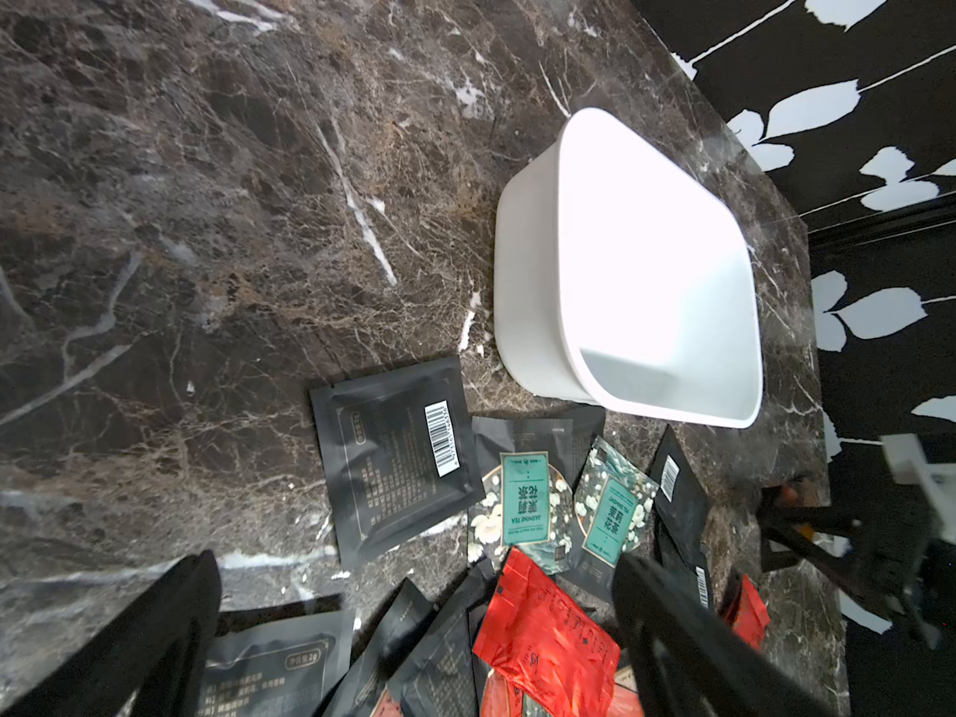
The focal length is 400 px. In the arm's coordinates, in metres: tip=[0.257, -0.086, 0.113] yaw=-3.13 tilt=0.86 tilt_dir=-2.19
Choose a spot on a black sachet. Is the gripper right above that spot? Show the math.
Black sachet: pixel (395, 453)
Going straight down, the gripper lands at: (299, 511)
Gap right in the picture ≈ 0.045 m
Gap up in the picture ≈ 0.022 m
Picture right, in the arm's axes = (cos(yaw), sin(yaw)) = (cos(-3.13), sin(-3.13)) = (-1.000, -0.012)
Picture up, in the arm's axes = (-sin(yaw), cos(yaw)) = (0.012, -1.000)
Move = gap right · picture right + gap up · picture up = 0.045 · (-1.000, -0.012) + 0.022 · (0.012, -1.000) = (-0.045, -0.023) m
Goal = tip + move = (0.257, -0.086) + (-0.045, -0.023) = (0.212, -0.109) m
Distance to move = √((-0.045)² + (-0.023)²) = 0.051 m
Lined up (within 0.02 m)? 0.051 ≥ 0.02, so no
